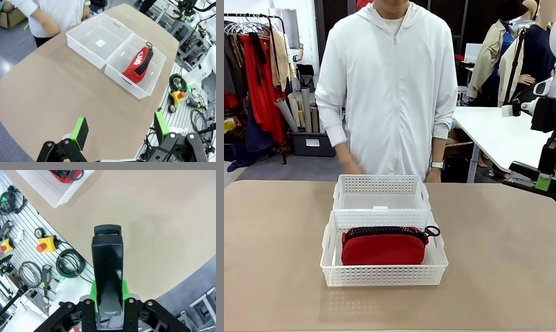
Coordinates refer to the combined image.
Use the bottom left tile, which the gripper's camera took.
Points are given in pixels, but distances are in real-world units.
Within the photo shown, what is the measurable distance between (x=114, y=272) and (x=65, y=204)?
34.9 cm

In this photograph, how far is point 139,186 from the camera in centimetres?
31.3

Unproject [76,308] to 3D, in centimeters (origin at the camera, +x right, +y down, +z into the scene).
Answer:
(-2.8, 4.9, 9.9)

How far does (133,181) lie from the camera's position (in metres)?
0.310

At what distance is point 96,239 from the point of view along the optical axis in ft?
0.331

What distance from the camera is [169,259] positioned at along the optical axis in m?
0.388

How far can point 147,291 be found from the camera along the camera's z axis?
0.454 m

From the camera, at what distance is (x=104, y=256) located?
0.099 m

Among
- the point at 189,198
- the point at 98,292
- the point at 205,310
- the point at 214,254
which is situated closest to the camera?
the point at 98,292

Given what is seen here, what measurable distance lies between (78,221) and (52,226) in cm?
10.8

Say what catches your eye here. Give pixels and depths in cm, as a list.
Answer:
- black stapler (107, 274): 10.7 cm

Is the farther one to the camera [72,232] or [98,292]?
[72,232]

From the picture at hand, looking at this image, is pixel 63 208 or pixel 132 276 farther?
pixel 132 276

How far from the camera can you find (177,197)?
0.304 meters

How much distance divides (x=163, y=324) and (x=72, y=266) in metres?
0.576

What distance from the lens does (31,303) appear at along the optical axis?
70.1 cm

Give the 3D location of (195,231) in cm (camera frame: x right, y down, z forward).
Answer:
(29.2, -7.3, 33.3)

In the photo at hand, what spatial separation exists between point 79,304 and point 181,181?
404 mm
